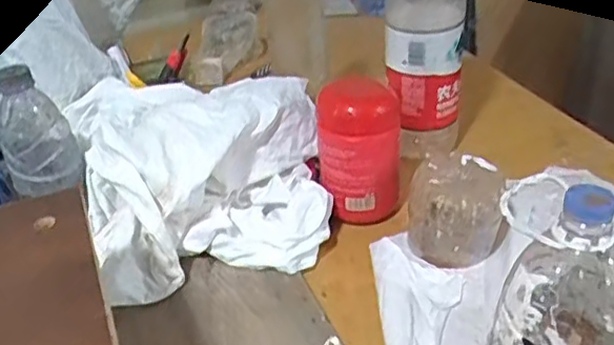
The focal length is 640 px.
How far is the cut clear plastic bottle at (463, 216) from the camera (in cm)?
64.3
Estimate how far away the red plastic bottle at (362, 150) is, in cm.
68.6
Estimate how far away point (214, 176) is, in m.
0.660
